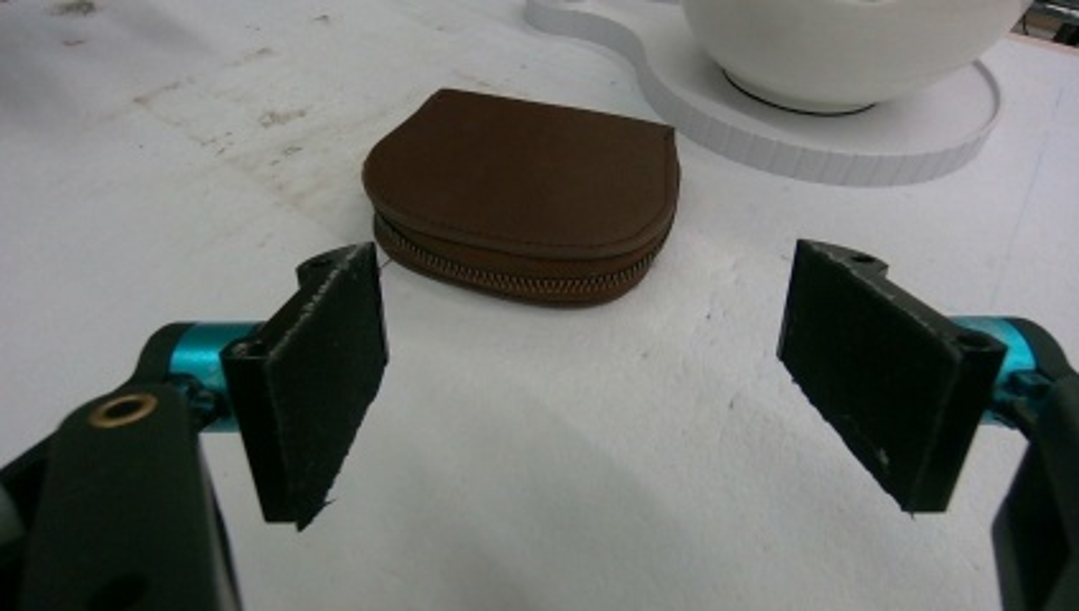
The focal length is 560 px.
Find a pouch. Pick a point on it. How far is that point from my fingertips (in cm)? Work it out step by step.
Where the fingertips would meet: pixel (582, 337), depth ~ 11.2 cm
Pouch: pixel (522, 189), depth ~ 17.9 cm
Ahead = object depth - fingertip depth = 17.9 - 11.2 = 6.7 cm
Right of the fingertips ~ -1.4 cm
Down from the fingertips ~ -4.4 cm
Straight-line distance = sqrt(ahead**2 + right**2 + down**2) = sqrt(6.7**2 + (-1.4)**2 + (-4.4)**2) = 8.1 cm
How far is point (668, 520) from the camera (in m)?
0.14
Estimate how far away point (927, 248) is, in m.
0.20
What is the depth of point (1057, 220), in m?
0.21
